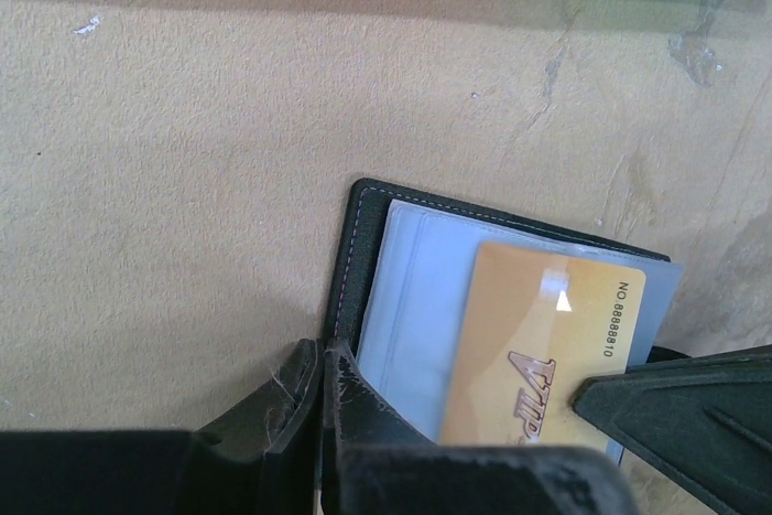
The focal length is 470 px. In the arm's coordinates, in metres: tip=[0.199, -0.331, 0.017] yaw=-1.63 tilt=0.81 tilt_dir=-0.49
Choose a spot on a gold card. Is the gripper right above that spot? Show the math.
Gold card: pixel (554, 303)
Where the gripper would land: (318, 344)
Error right in the image: about 0.069 m
Error up in the image: about 0.014 m
Image right, in the arm's axes = (cos(yaw), sin(yaw)) = (cos(-1.63), sin(-1.63)) = (-0.059, -0.998)
Image up, in the arm's axes = (-sin(yaw), cos(yaw)) = (0.998, -0.059)
Move = error right * image right + error up * image up = 0.069 * (-0.059, -0.998) + 0.014 * (0.998, -0.059) = (0.010, -0.070) m
Goal = tip + move = (0.199, -0.331) + (0.010, -0.070) = (0.209, -0.401) m
Distance to move = sqrt(0.010^2 + (-0.070)^2) = 0.071 m
Lined up (within 0.02 m)? 0.071 >= 0.02, so no
